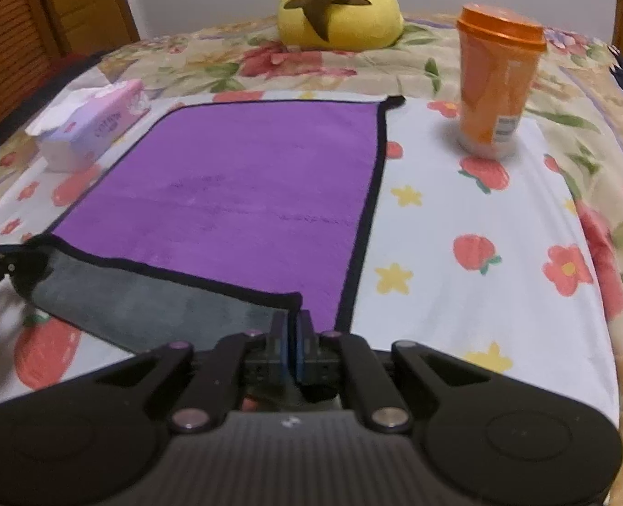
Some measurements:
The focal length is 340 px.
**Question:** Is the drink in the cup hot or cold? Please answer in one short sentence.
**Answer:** I can't tell its temperature from the photo.

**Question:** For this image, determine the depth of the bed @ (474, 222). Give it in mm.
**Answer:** 239

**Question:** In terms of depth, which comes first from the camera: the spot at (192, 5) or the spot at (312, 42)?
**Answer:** spot at (312, 42)

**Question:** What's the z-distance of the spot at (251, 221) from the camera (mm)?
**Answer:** 256

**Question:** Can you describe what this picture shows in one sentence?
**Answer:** A black gripper reaches toward a purple cloth with black edging and a folded gray corner, laid on a white sheet with strawberries, flowers and stars, with a cup, a tissue pack and a yellow object nearby.

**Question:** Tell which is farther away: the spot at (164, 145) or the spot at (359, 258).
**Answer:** spot at (164, 145)

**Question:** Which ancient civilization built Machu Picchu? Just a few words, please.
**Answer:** The Inca civilization

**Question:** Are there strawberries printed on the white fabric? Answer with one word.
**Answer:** Yes

